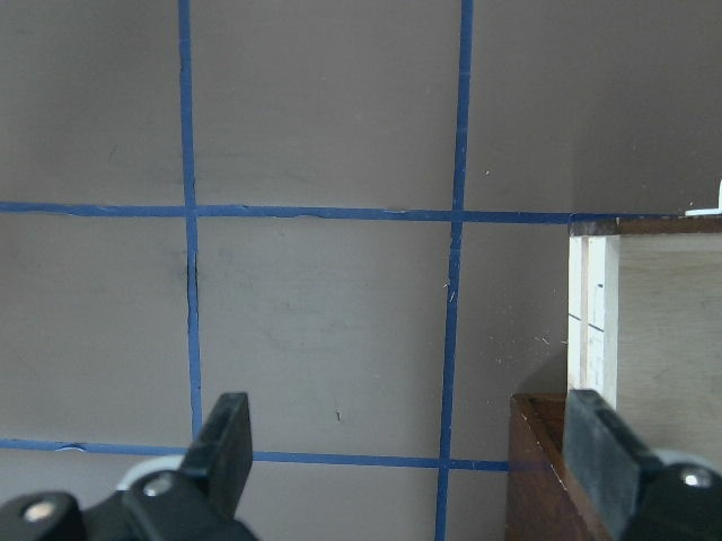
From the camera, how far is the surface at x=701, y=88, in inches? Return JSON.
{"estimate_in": 17.3}
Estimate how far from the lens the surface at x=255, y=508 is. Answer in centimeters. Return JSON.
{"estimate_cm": 51.8}
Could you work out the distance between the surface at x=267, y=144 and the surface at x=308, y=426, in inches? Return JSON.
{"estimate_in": 10.4}
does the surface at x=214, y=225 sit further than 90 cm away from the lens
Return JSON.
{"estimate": false}
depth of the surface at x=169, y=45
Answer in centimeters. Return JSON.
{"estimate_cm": 45.0}
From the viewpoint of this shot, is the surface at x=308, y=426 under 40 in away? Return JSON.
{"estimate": true}
